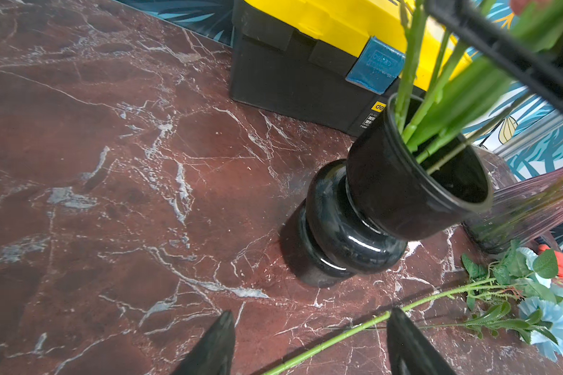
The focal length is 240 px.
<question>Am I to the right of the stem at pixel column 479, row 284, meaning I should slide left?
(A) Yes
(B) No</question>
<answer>B</answer>
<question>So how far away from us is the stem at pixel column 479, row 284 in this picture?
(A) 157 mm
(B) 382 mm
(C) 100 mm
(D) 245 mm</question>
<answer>B</answer>
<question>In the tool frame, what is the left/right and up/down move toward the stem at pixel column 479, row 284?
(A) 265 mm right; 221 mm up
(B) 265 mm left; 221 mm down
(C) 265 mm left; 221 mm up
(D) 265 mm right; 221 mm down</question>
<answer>D</answer>
